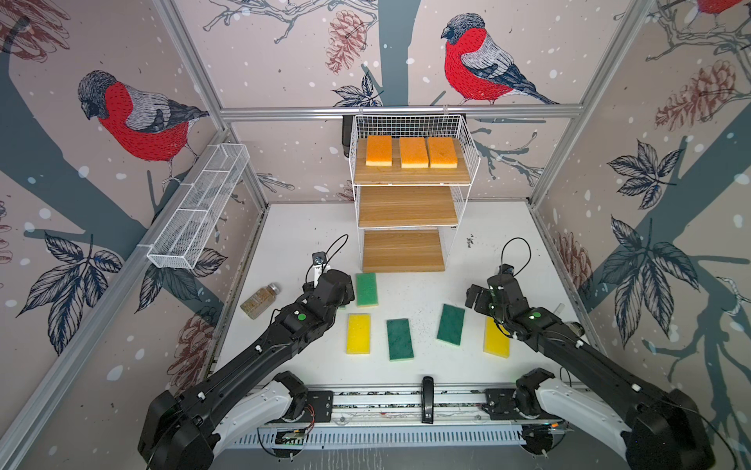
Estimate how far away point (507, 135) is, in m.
1.040
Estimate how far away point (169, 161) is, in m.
0.762
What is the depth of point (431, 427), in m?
0.714
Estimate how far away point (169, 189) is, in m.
0.760
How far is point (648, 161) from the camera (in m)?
0.706
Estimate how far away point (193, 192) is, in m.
0.778
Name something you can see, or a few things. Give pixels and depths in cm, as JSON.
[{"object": "orange sponge", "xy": [442, 154], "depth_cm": 74.7}, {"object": "black handle on rail", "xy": [427, 384], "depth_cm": 75.0}, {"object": "bottom wooden shelf board", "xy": [384, 251], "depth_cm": 106.0}]
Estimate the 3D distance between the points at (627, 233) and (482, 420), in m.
0.633
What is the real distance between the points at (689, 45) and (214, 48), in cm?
116.9
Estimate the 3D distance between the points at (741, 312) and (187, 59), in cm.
140.1
